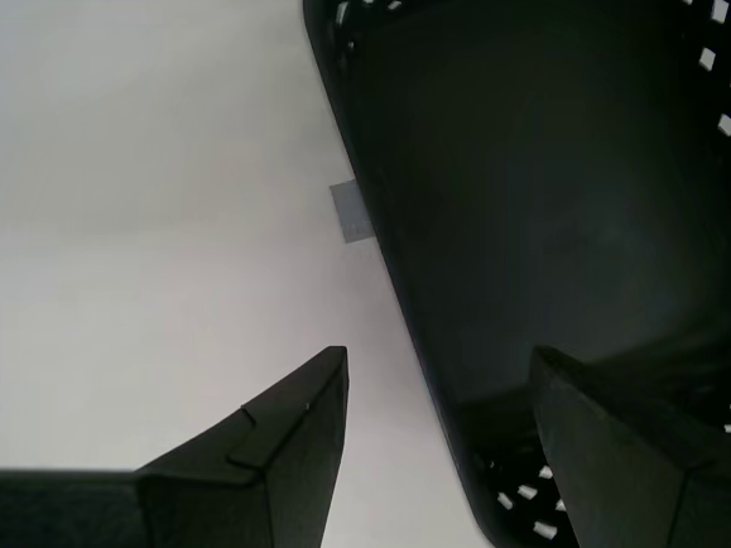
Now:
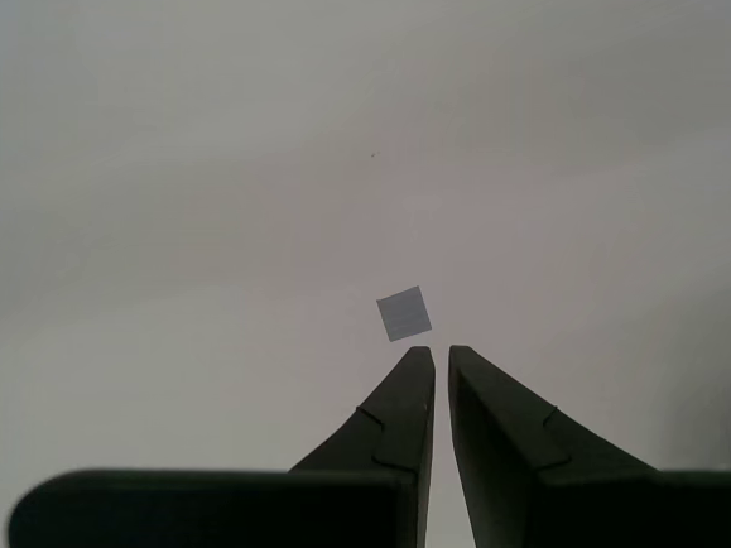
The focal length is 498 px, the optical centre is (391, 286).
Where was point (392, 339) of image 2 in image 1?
[347, 240]
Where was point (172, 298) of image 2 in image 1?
[48, 168]
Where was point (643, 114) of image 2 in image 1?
out of view
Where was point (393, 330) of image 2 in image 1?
[349, 228]
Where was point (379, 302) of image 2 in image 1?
[332, 189]
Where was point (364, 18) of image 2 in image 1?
out of view
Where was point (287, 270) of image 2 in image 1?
[207, 137]
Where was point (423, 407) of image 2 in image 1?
on the gripper
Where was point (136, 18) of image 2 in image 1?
out of view
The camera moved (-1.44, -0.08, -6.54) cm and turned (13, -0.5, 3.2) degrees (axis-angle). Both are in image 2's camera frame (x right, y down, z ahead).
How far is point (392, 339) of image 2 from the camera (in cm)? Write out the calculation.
In image 1: (347, 240)
Lens distortion: small
Corrected for the turn = (347, 240) rotated by (-13, 0.5, -3.2) degrees = (352, 356)
Parallax in x = 352 - 392 = -40 px
Pixels from centre = 352 - 391 = -39 px
Depth = (focal length * move right - pixels from centre * move ahead) / parallax = (498 * (-1.44) - (-39) * (-6.54)) / (-40) = (-717.12 - 255.06) / (-40) = -972.18 / (-40) = 24.3 cm
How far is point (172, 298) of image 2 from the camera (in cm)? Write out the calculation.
In image 1: (48, 168)
Lens distortion: small
Corrected for the turn = (48, 168) rotated by (-13, 0.5, -3.2) degrees = (59, 302)
Parallax in x = 59 - 172 = -113 px
Pixels from centre = 59 - 391 = -332 px
Depth = (focal length * move right - pixels from centre * move ahead) / parallax = (498 * (-1.44) - (-332) * (-6.54)) / (-113) = (-717.12 - 2171.28) / (-113) = -2888.4 / (-113) = 25.6 cm
